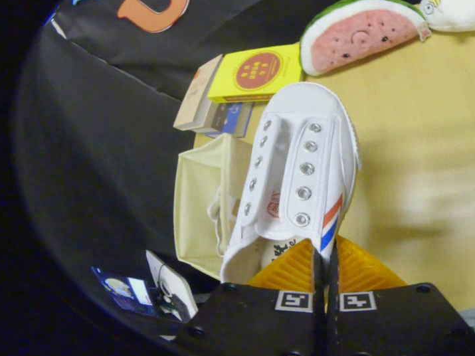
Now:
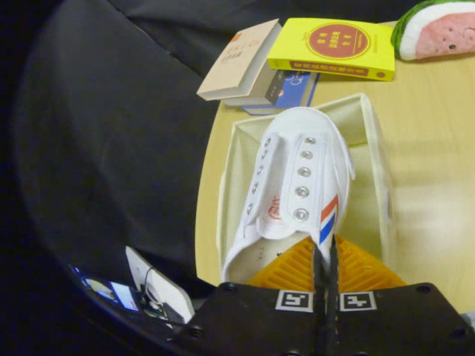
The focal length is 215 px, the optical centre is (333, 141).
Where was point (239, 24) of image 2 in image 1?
[201, 59]
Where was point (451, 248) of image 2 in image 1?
hidden
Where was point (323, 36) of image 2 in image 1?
[247, 68]
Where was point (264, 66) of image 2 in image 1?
[211, 101]
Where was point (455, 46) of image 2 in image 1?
[349, 54]
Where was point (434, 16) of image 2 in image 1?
[320, 31]
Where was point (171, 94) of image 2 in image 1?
[165, 122]
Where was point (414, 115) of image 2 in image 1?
hidden
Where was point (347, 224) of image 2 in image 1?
hidden
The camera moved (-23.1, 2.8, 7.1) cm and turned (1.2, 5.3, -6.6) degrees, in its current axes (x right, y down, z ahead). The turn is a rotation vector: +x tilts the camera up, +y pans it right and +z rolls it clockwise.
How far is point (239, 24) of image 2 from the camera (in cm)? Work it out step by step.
Same point in image 1: (201, 59)
Lens distortion: too large to triangulate
Estimated depth: about 57.6 cm
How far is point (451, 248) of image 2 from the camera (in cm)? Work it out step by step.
Same point in image 1: hidden, so can't triangulate
Estimated depth: about 24.7 cm
